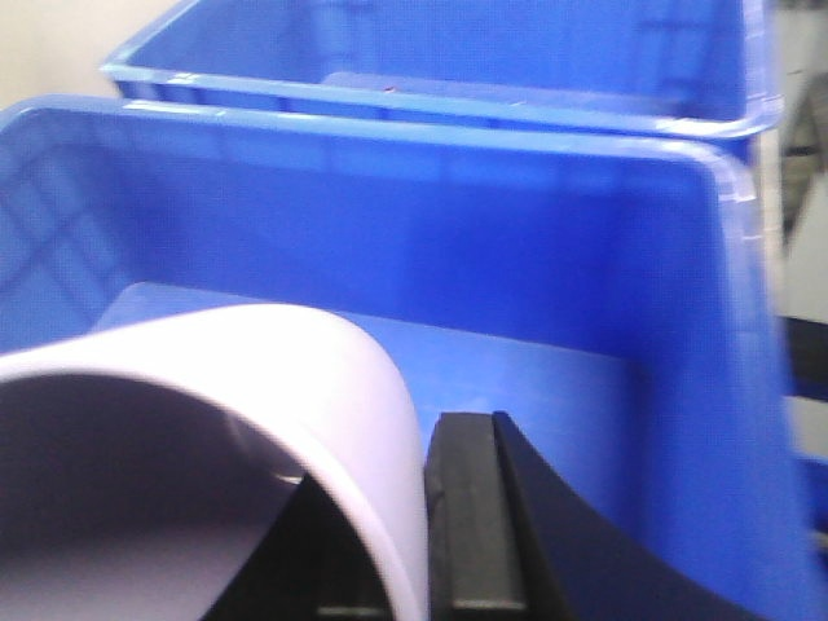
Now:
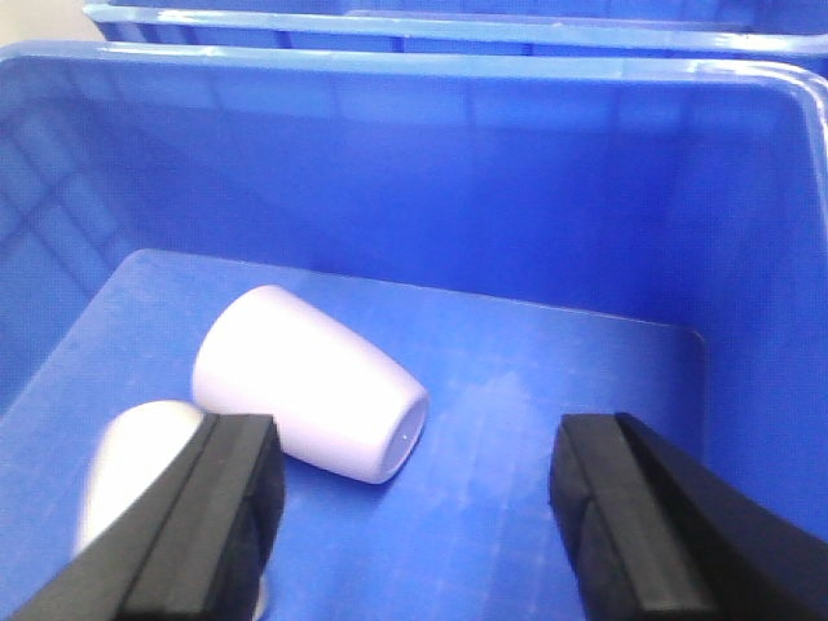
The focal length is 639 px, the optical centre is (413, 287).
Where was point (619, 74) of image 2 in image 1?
[566, 147]
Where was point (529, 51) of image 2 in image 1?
[494, 124]
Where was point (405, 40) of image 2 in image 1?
[389, 111]
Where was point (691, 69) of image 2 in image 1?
[624, 145]
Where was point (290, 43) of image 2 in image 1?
[288, 107]
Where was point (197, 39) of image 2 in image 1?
[205, 100]
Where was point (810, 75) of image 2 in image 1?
[722, 152]
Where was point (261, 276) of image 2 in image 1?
hidden
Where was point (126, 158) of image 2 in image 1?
[133, 200]
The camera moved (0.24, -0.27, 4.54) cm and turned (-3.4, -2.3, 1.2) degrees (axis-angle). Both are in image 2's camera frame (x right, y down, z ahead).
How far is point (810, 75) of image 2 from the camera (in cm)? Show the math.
Match in image 1: (722, 152)
Lens distortion: small
Without the rotation = (722, 152) rotated by (3.4, 2.3, -1.2) degrees = (756, 102)
Disparity in x = 756 - 810 = -54 px
Pixels from centre = 756 - 413 = 343 px
Depth = (focal length · move right - pixels from centre · move ahead) / disparity = (639 · 0.24 - 343 · 4.54) / (-54) = (153.36 - 1557.22) / (-54) = -1403.86 / (-54) = 26.0 cm
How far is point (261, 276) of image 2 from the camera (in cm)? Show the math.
Match in image 1: hidden, so can't triangulate
Estimated depth ≈ 43.8 cm
